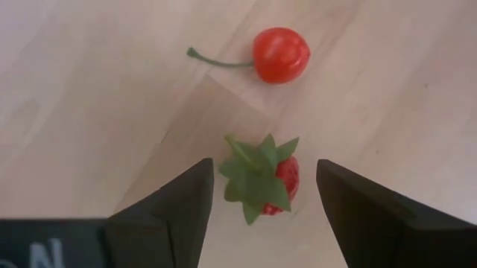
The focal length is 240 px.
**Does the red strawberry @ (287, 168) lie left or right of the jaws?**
right

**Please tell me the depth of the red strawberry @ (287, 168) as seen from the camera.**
11.1 centimetres

